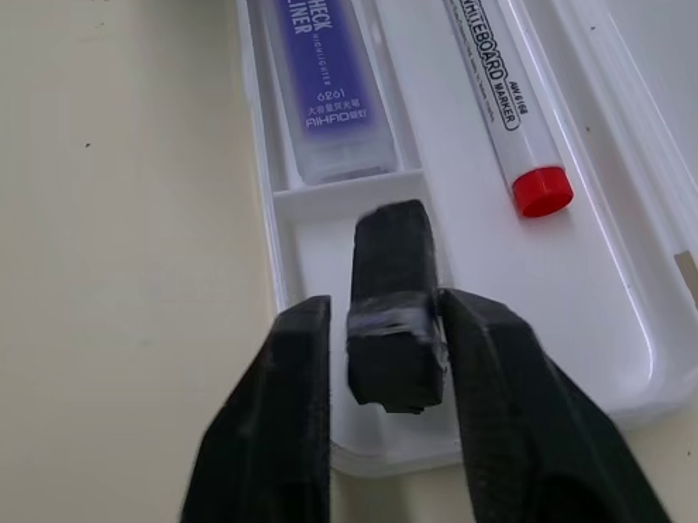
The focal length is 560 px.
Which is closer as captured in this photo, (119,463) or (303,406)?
(303,406)

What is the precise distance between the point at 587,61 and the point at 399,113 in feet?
0.168

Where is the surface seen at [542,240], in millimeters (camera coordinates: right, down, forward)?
(49, -5, 142)

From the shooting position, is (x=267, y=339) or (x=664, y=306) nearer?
(x=267, y=339)

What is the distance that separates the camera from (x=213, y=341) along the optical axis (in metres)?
0.134

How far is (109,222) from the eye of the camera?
0.145 m

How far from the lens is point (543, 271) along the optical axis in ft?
0.456

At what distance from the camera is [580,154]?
14.7cm

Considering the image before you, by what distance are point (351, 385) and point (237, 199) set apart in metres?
0.070

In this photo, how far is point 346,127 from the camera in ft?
0.451

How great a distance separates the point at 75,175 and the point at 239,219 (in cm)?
4.8

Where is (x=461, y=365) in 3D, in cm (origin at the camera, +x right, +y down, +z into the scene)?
(1.8, 1.7, 9.0)

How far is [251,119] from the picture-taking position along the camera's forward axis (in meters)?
0.154

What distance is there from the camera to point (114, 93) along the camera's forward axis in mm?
161

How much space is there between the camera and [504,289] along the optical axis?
0.451ft

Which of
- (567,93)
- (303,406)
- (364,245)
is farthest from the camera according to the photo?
(567,93)

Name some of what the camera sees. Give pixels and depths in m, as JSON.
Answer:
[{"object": "small black block", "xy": [392, 302], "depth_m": 0.098}]

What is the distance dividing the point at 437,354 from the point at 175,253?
0.078 m
